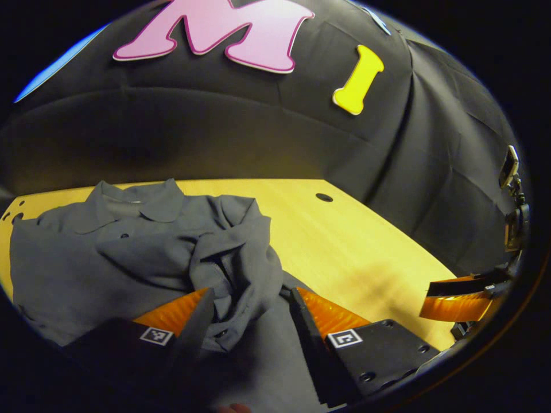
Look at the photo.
The range from the camera to the spot at column 186, row 158 is 14 inches.
As the crow flies, the spot at column 186, row 158 to the wooden table at column 347, row 240 is 16 inches.
The photo places the spot at column 301, row 167 at a depth of 21 inches.
